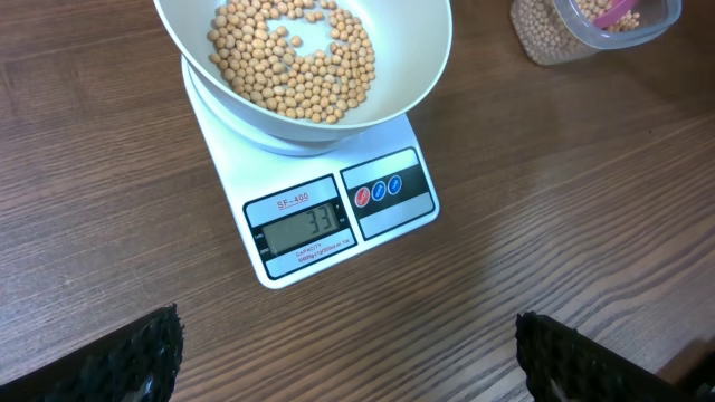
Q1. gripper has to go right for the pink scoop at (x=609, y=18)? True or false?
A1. true

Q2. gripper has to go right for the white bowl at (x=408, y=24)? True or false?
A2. true

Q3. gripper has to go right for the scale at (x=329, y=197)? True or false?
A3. false

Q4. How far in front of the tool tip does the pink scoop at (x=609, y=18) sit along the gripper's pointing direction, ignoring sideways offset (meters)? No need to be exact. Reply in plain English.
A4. The forward distance from the fingertips along the tool axis to the pink scoop at (x=609, y=18) is 0.30 meters.

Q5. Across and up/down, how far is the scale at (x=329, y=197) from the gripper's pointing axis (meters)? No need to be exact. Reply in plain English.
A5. To line the gripper up with the scale at (x=329, y=197) in its own frame, it should move 0.02 meters to the left and 0.04 meters down.

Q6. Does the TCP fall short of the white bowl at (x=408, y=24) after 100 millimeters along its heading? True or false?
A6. true

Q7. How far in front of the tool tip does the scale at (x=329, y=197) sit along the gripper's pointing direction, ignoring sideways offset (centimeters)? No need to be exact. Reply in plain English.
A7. The remaining forward travel before the fingers are even with the scale at (x=329, y=197) is 17 centimeters.

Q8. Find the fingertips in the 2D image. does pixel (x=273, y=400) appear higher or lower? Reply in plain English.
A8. Pixel (x=273, y=400) is lower in the 2D image.

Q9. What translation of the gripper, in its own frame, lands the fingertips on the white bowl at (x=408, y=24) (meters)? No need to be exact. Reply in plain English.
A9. The TCP reaches the white bowl at (x=408, y=24) after a tool-frame translation of 0.03 meters to the right, 0.07 meters up and 0.21 meters forward.

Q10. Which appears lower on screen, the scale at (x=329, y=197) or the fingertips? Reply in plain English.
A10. The fingertips are lower in the photo.

